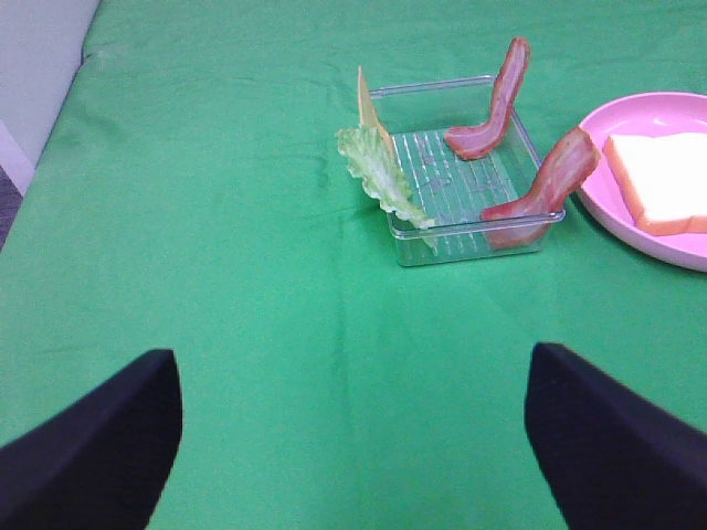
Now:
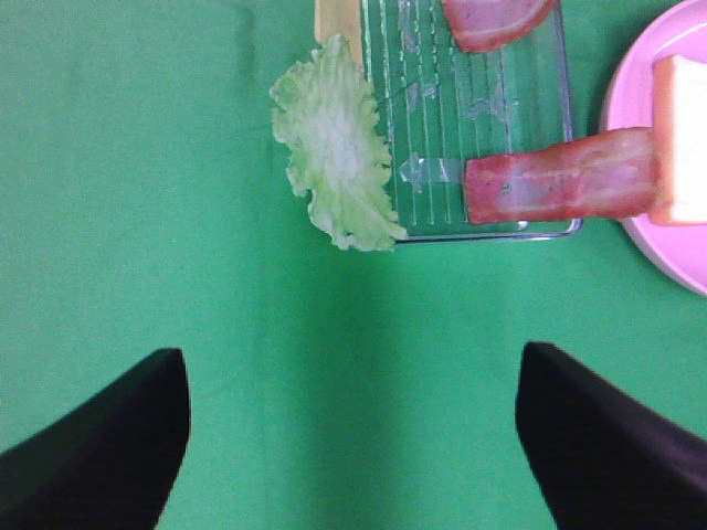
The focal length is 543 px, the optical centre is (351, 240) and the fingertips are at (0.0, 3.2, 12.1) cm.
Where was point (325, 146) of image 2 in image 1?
[372, 172]
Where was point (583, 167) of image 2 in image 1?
[552, 172]
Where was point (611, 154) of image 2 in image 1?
[563, 152]
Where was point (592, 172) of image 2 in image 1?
[557, 171]
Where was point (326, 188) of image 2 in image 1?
[374, 183]
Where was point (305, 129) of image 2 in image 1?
[358, 157]
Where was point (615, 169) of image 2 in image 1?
[568, 159]
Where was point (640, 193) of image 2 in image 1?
[586, 161]
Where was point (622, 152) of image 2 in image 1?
[568, 147]
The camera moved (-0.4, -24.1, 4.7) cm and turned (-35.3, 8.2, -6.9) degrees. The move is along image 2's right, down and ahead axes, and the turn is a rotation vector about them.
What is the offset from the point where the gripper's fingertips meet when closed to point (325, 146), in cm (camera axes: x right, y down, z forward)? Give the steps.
Same point in image 1: (372, 172)
Lens distortion: small
Corrected for the turn = (372, 172) rotated by (35.3, -8.2, 6.9) degrees = (322, -258)
Disparity in y = -258 - 146 = -404 px
Pixels from centre = -258 - 240 = -498 px
Depth = (focal length * move down - pixels from centre * move ahead) / disparity = (543 * (-24.1) - (-498) * 4.7) / (-404) = (-13086.3 - (-2340.6)) / (-404) = -10745.7 / (-404) = 26.6 cm
Right of the camera = (x - centre x) * depth / focal length = (325 - 351) * 26.6 / 543 = -1.3 cm
Down from the camera = (y - centre y) * depth / focal length = (146 - 240) * 26.6 / 543 = -4.6 cm
From the fingertips = (right, down, depth) - fingertips = (-1.3, -4.6, 26.6) - (0.0, 3.2, 12.1) = (-1.3, -7.8, 14.5) cm
If I closed now, would that point be between the fingertips? no
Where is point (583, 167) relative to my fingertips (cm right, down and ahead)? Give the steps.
Same point in image 1: (552, 172)
Lens distortion: small
Corrected for the turn = (552, 172) rotated by (35.3, -8.2, 6.9) degrees = (545, -208)
Disparity in y = -208 - 167 = -375 px
Pixels from centre = -208 - 240 = -448 px
Depth = (focal length * move down - pixels from centre * move ahead) / disparity = (543 * (-24.1) - (-448) * 4.7) / (-375) = (-13086.3 - (-2105.6)) / (-375) = -10980.7 / (-375) = 29.3 cm
Right of the camera = (x - centre x) * depth / focal length = (583 - 351) * 29.3 / 543 = 12.5 cm
Down from the camera = (y - centre y) * depth / focal length = (167 - 240) * 29.3 / 543 = -3.9 cm
From the fingertips = (right, down, depth) - fingertips = (12.5, -3.9, 29.3) - (0.0, 3.2, 12.1) = (12.5, -7.1, 17.2) cm
If I closed now, would that point be between the fingertips? no
